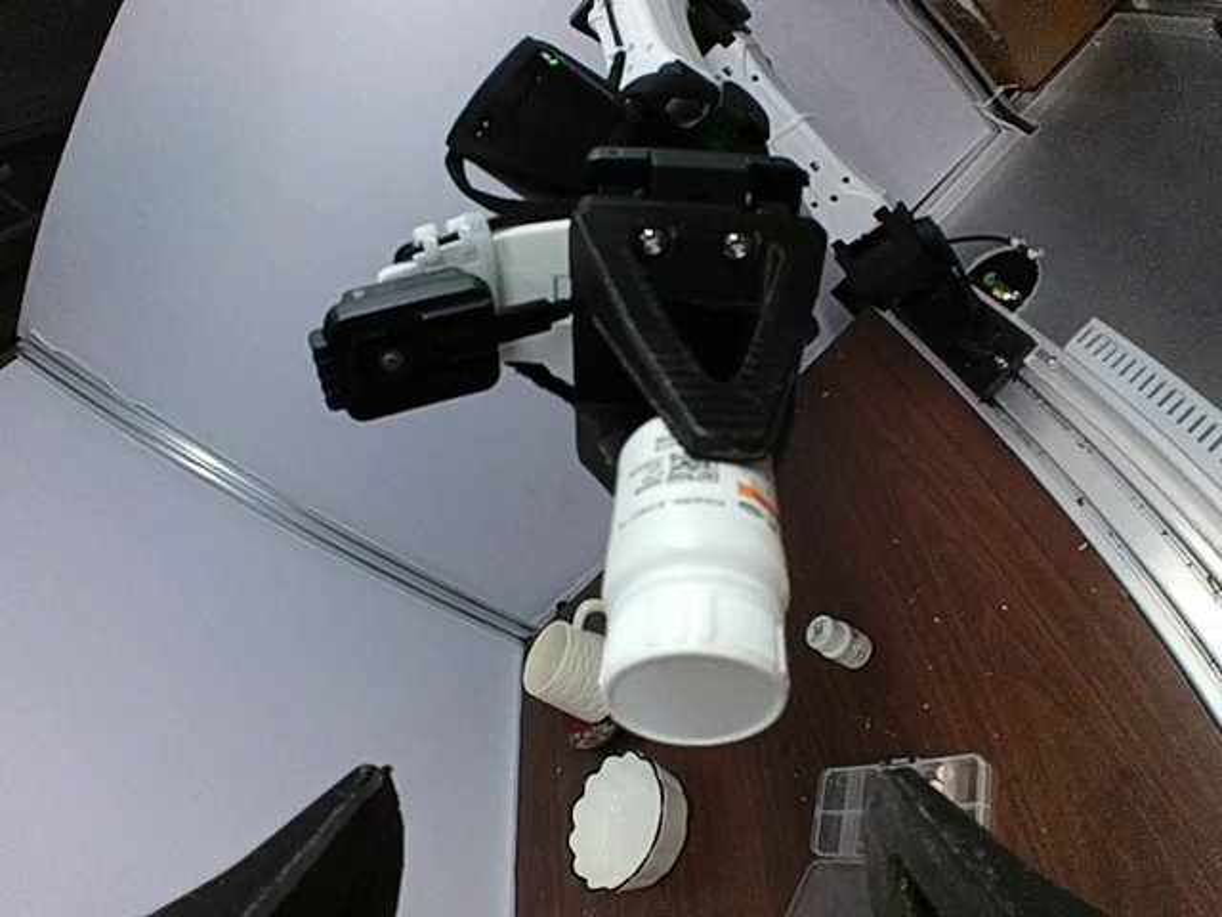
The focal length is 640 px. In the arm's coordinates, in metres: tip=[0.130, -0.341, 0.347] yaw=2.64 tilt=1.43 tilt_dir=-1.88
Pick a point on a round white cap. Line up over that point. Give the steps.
Round white cap: pixel (694, 654)
Where the gripper would land: (1131, 890)
Error right in the picture ≈ 0.025 m (as if seen from straight overhead; perspective puts the point's pixel left of the landing spot)
Error up in the picture ≈ 0.013 m
Picture right, in the arm's axes = (cos(yaw), sin(yaw)) = (cos(2.64), sin(2.64)) = (-0.877, 0.481)
Picture up, in the arm's axes = (-sin(yaw), cos(yaw)) = (-0.481, -0.877)
Move = error right · picture right + error up · picture up = 0.025 · (-0.877, 0.481) + 0.013 · (-0.481, -0.877) = (-0.028, 0.001) m
New position = tip + move = (0.130, -0.341) + (-0.028, 0.001) = (0.102, -0.340) m
Length of the move = √((-0.028)² + 0.001²) = 0.028 m
Lined up before moving (within 0.02 m)? 0.028 ≥ 0.02, so no
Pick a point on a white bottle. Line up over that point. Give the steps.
White bottle: pixel (697, 581)
Where the gripper would land: (1131, 890)
Error right in the picture ≈ 0.028 m (as if seen from straight overhead; perspective puts the point's pixel left of the landing spot)
Error up in the picture ≈ 0.024 m
Picture right, in the arm's axes = (cos(yaw), sin(yaw)) = (cos(2.64), sin(2.64)) = (-0.877, 0.481)
Picture up, in the arm's axes = (-sin(yaw), cos(yaw)) = (-0.481, -0.877)
Move = error right · picture right + error up · picture up = 0.028 · (-0.877, 0.481) + 0.024 · (-0.481, -0.877) = (-0.036, -0.008) m
New position = tip + move = (0.130, -0.341) + (-0.036, -0.008) = (0.094, -0.349) m
Length of the move = √((-0.036)² + (-0.008)²) = 0.037 m
Lined up before moving (within 0.02 m)? 0.037 ≥ 0.02, so no
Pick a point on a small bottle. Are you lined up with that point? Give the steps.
Small bottle: pixel (829, 635)
Where the gripper would land: (1131, 890)
Error right in the picture ≈ -0.120 m
Error up in the picture ≈ 0.239 m
Picture right, in the arm's axes = (cos(yaw), sin(yaw)) = (cos(2.64), sin(2.64)) = (-0.877, 0.481)
Picture up, in the arm's axes = (-sin(yaw), cos(yaw)) = (-0.481, -0.877)
Move = error right · picture right + error up · picture up = -0.120 · (-0.877, 0.481) + 0.239 · (-0.481, -0.877) = (-0.010, -0.267) m
New position = tip + move = (0.130, -0.341) + (-0.010, -0.267) = (0.120, -0.608) m
Length of the move = √((-0.010)² + (-0.267)²) = 0.267 m
Lined up (within 0.02 m)? 0.267 ≥ 0.02, so no
